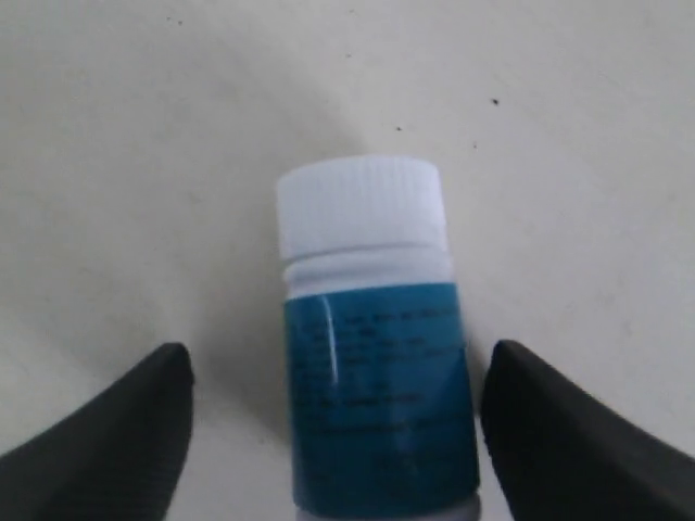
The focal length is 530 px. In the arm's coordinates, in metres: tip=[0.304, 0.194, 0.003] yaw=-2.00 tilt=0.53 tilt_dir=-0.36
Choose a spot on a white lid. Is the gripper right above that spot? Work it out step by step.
White lid: pixel (351, 203)
Where the gripper would land: (343, 380)
Offset right in the picture ~ 0.002 m
Offset up in the picture ~ 0.036 m
Picture right, in the arm's axes = (cos(yaw), sin(yaw)) = (cos(-2.00), sin(-2.00)) = (-0.416, -0.909)
Picture up, in the arm's axes = (-sin(yaw), cos(yaw)) = (0.909, -0.416)
Move = offset right * picture right + offset up * picture up = 0.002 * (-0.416, -0.909) + 0.036 * (0.909, -0.416) = (0.032, -0.017) m
Goal = tip + move = (0.304, 0.194) + (0.032, -0.017) = (0.336, 0.177) m
Distance to move = sqrt(0.032**2 + (-0.017)**2) = 0.036 m
Lined up (within 0.02 m)? 0.036 >= 0.02, so no
